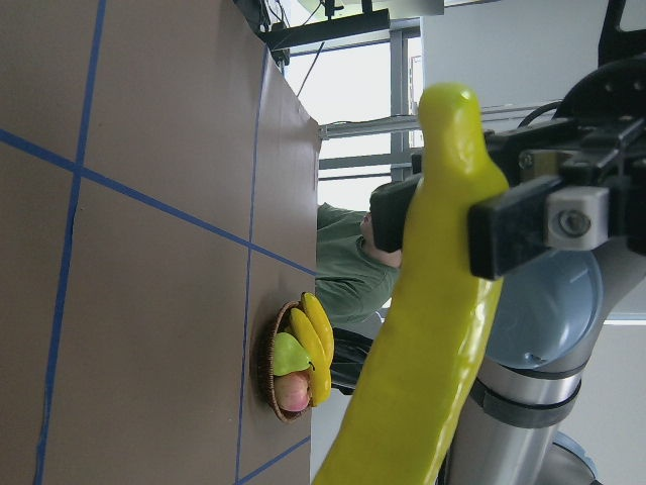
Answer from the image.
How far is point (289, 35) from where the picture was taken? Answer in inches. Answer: 40.6 in
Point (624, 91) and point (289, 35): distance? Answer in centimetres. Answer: 94.5 cm
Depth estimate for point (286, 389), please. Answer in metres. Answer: 0.845 m
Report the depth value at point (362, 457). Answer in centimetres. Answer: 14.2 cm
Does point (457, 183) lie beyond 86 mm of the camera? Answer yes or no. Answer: yes
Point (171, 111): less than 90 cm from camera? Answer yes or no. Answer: yes
